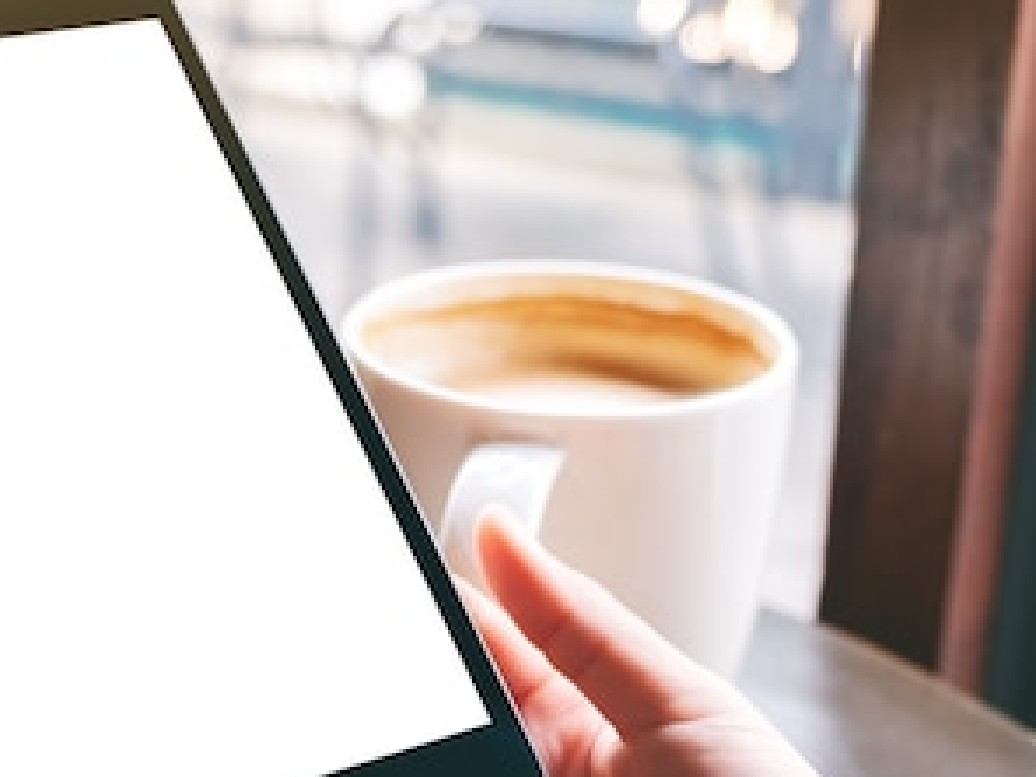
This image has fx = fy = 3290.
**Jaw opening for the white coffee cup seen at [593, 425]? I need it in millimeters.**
approx. 102 millimeters

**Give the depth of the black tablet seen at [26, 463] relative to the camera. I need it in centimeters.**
approx. 62.1 centimeters

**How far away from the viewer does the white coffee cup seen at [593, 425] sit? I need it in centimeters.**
approx. 69.5 centimeters

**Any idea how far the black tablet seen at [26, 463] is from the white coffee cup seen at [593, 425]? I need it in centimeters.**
approx. 13.7 centimeters

